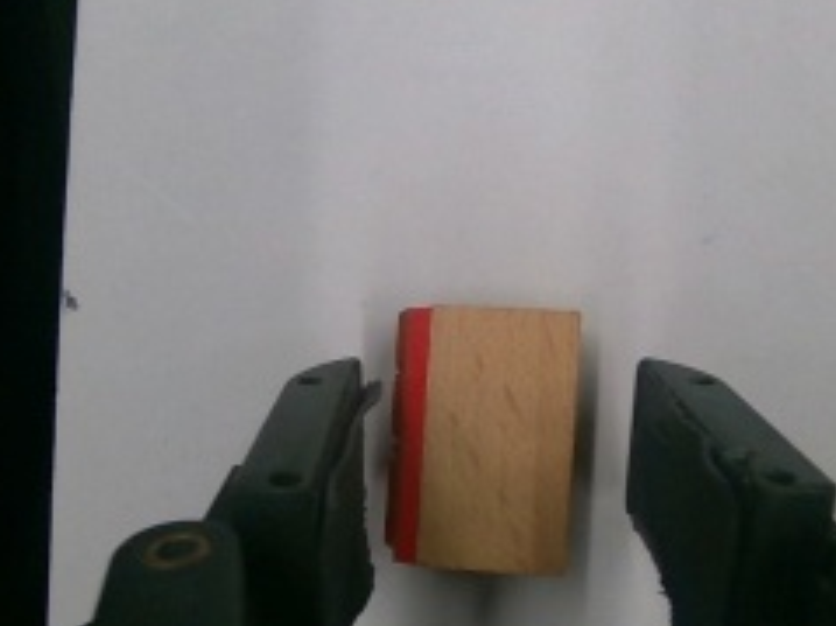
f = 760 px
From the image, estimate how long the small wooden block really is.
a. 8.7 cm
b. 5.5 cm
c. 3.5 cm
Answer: c.
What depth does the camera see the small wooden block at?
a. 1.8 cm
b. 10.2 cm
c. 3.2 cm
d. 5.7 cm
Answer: b.
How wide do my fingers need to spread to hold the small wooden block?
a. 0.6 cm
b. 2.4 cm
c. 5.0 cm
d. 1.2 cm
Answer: b.
